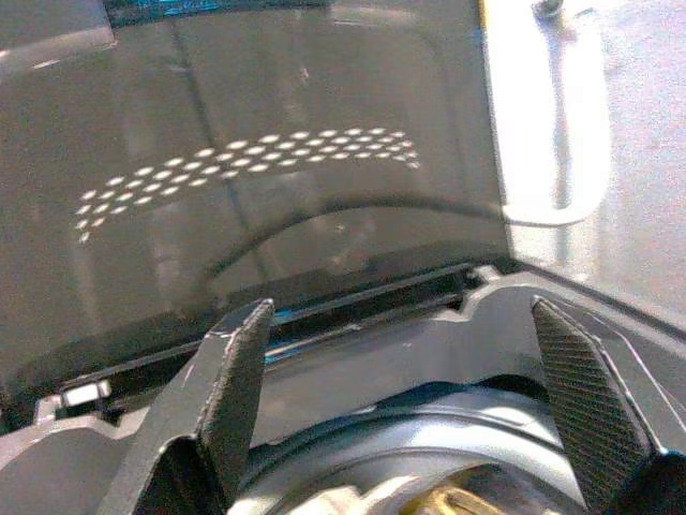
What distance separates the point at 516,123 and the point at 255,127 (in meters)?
0.429

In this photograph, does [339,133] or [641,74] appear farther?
[641,74]

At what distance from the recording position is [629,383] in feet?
0.237

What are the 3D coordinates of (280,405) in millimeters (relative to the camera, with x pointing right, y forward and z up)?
(-56, 363, -124)

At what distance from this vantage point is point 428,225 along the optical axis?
398 mm

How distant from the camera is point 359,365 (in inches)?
14.87

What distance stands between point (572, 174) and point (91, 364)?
0.674m

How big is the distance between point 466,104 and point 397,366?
0.240 m

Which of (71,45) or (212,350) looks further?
(71,45)

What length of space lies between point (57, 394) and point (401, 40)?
37.5cm

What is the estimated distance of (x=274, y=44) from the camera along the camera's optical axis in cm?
31.7

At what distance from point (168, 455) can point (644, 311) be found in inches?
12.77

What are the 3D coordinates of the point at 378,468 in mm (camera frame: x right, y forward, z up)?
(32, 438, -214)

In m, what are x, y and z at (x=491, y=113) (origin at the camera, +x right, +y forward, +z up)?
(0.129, 0.386, 0.129)

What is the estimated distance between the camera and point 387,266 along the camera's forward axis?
396 millimetres

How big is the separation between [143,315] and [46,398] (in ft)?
0.275

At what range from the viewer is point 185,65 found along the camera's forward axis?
0.992 feet

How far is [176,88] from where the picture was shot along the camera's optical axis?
0.999 ft

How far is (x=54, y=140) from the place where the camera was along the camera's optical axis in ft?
0.943

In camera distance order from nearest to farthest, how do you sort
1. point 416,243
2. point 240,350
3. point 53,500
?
1. point 240,350
2. point 53,500
3. point 416,243

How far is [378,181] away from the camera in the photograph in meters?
0.375

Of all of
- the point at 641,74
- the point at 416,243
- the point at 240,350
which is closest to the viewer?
the point at 240,350
